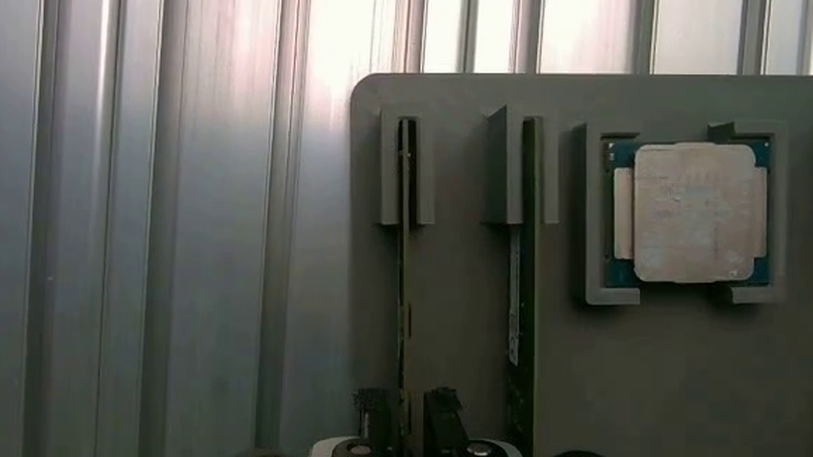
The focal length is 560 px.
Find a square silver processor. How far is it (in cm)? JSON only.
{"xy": [699, 193], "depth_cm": 16.9}
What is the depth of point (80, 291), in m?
0.187
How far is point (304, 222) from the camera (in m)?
0.187
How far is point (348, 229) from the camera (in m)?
0.186
